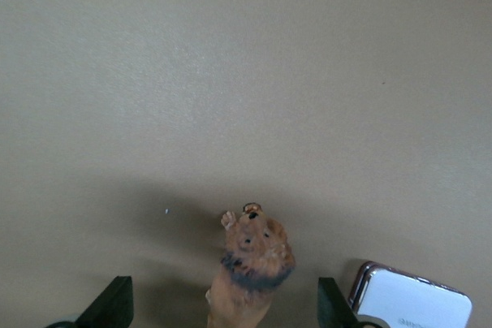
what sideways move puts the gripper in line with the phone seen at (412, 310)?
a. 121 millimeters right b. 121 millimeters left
a
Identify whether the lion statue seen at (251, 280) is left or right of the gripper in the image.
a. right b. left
a
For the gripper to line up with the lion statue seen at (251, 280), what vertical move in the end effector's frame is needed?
17 millimeters up.
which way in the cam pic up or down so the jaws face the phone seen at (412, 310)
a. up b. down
b
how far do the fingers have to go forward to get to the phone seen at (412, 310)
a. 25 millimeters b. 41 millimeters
b
